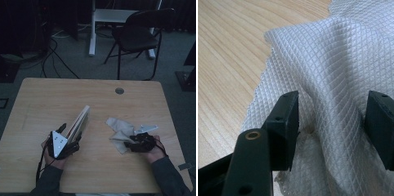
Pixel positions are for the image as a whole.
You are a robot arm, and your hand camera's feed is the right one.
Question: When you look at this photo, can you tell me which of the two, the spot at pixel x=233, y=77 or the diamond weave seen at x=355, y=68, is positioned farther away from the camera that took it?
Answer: spot at pixel x=233, y=77

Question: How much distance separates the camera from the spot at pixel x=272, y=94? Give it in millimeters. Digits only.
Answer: 113

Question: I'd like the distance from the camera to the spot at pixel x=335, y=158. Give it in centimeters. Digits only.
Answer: 7.8

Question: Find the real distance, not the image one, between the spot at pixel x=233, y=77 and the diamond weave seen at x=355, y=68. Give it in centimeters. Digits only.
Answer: 9.2

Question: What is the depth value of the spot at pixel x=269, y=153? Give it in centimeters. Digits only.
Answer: 6.2

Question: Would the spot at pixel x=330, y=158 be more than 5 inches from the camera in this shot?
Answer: No

